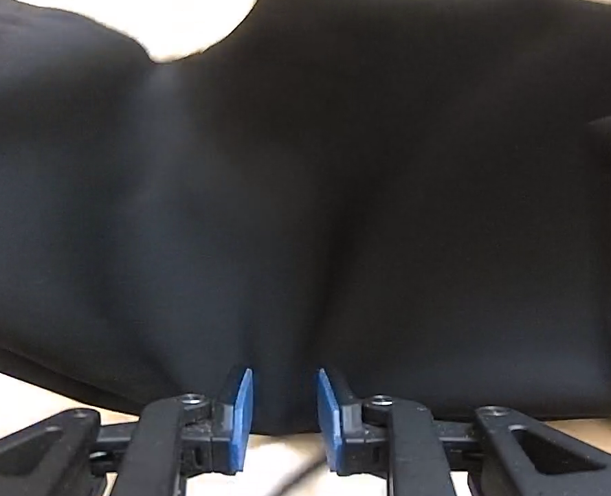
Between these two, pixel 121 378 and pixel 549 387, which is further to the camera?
pixel 121 378

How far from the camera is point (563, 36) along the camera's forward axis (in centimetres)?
15.5

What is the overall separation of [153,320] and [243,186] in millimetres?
54

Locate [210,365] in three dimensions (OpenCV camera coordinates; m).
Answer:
(-0.031, 0.039, 0.165)

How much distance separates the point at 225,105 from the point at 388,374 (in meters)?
0.102

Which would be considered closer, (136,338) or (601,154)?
(601,154)

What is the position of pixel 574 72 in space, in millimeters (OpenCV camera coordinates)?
(93, -61, 152)

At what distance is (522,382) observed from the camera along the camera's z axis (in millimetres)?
142

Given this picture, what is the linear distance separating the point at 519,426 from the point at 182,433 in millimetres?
59

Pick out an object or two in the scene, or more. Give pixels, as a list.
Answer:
- black cable (291, 479)
- black pants (271, 187)

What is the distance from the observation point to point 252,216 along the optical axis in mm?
163

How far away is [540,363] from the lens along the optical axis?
0.471 ft

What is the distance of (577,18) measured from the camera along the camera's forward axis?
15.3 centimetres

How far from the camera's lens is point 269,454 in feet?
0.523

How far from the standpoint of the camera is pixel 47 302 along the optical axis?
0.153 m

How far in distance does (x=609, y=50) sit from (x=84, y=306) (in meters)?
0.203

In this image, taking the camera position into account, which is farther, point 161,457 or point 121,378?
point 121,378

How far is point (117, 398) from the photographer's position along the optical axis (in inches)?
6.56
